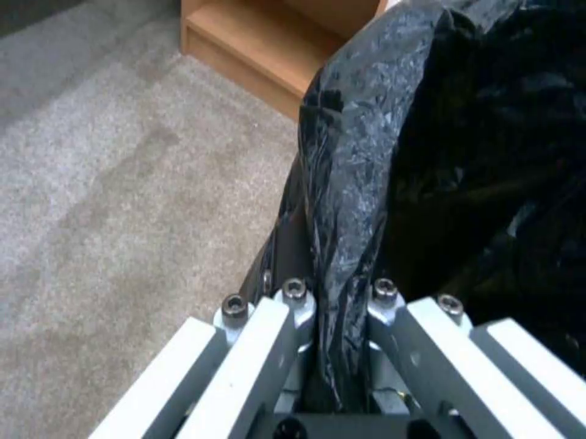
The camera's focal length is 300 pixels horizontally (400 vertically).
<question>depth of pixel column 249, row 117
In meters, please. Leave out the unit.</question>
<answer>0.647</answer>
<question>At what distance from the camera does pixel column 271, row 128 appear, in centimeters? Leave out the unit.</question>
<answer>65.2</answer>
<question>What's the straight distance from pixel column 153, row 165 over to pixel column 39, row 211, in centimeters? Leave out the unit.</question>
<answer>16.1</answer>
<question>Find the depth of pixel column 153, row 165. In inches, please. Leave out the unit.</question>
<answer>19.8</answer>
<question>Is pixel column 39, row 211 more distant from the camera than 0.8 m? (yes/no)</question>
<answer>No.</answer>
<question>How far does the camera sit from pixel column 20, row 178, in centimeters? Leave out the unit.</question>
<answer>42.0</answer>
